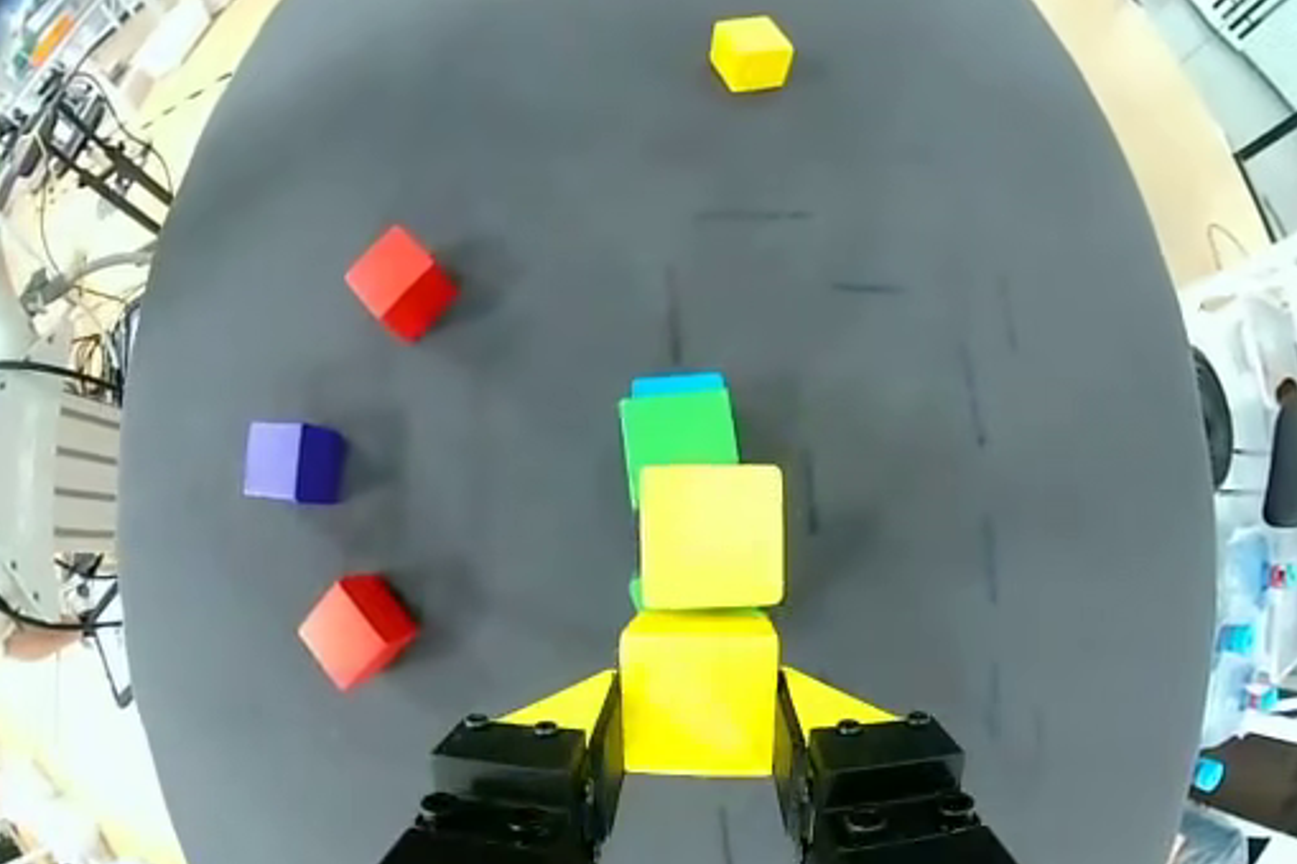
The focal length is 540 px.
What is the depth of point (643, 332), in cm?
20.5
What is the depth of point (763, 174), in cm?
21.9
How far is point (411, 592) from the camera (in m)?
0.18
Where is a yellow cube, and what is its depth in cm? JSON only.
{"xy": [709, 518], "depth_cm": 11.2}
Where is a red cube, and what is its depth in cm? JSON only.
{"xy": [398, 281], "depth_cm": 16.4}
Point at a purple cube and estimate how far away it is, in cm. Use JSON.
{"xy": [296, 460], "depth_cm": 15.3}
